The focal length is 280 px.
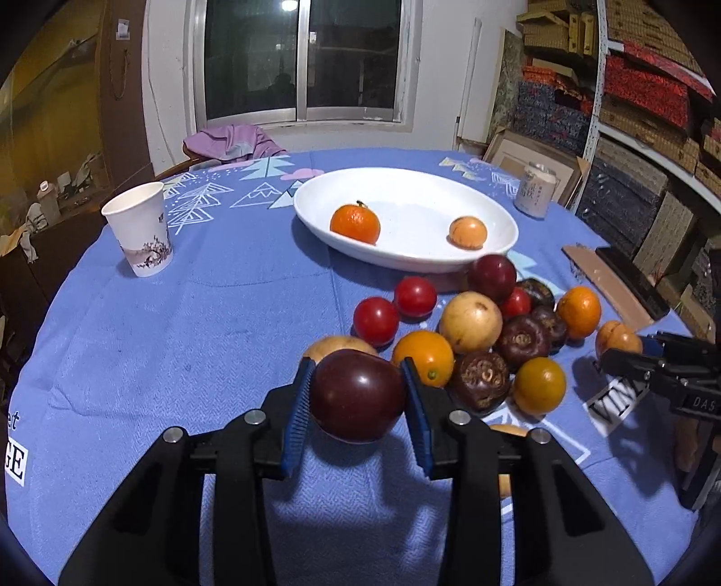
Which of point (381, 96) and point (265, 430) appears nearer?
point (265, 430)

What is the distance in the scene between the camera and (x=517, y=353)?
6.56 inches

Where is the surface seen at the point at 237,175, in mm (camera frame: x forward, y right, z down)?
(452, -224, -230)

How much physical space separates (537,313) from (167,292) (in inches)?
12.80

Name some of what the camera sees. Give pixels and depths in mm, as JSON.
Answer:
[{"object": "drink can", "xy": [535, 189], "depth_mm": 367}, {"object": "paper cup", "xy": [137, 230], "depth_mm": 197}, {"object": "pale orange fruit", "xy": [468, 232], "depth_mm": 262}, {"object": "mandarin", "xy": [355, 223], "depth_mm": 231}, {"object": "dark red plum", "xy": [357, 397], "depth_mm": 93}, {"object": "white oval dish", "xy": [405, 264], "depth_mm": 213}]

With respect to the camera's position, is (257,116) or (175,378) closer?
(175,378)

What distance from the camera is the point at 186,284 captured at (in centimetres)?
22.5

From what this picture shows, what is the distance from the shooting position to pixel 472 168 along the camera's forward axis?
0.56 meters

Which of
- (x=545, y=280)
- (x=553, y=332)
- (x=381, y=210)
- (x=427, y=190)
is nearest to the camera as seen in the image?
(x=553, y=332)

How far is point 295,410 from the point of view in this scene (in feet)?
0.28

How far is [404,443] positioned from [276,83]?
157.6 centimetres

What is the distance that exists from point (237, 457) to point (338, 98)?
5.251ft

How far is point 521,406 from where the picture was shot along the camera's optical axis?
14.2 centimetres

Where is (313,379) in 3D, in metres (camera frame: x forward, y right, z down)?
(0.103, -0.016, 0.032)

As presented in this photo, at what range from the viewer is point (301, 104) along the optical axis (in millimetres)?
1168

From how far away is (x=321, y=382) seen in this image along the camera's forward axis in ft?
0.32

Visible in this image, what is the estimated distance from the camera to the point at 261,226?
30.7 cm

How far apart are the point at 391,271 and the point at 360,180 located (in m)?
0.19
